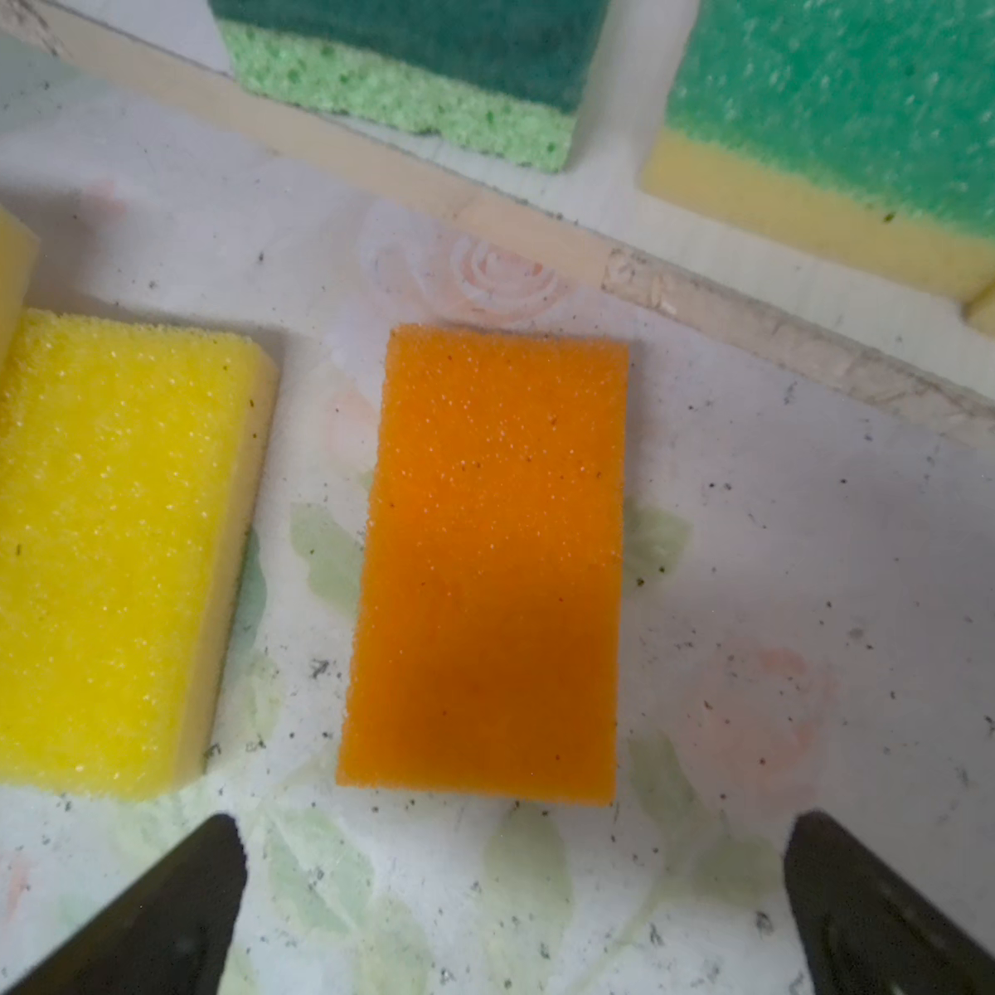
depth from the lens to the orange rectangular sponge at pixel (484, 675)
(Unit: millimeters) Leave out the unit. 143
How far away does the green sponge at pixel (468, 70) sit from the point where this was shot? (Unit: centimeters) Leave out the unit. 9.8
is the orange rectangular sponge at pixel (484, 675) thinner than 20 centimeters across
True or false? True
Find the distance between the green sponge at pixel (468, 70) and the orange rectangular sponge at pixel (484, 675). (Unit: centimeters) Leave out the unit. 12.0
